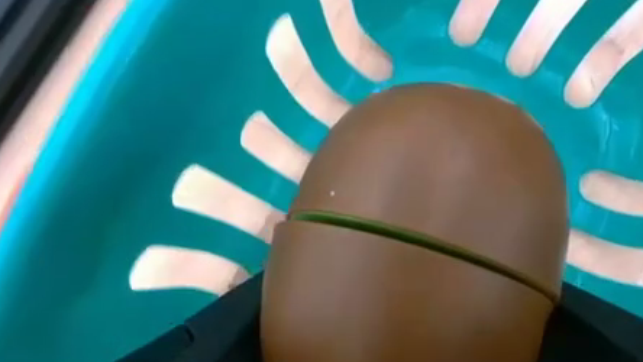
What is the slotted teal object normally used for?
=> Holding or draining things
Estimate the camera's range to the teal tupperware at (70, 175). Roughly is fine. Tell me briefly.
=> It's roughly 4 in from the lens.
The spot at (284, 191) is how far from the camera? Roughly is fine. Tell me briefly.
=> Roughly 7 in from the viewpoint.
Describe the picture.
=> A smooth, rounded brown object with a green seam, possibly a toy kiwi, is seen close up between dark gripper fingers over a teal slotted basket.
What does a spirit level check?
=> It checks whether a surface is level or upright.
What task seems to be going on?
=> Moving an object into or out of a container
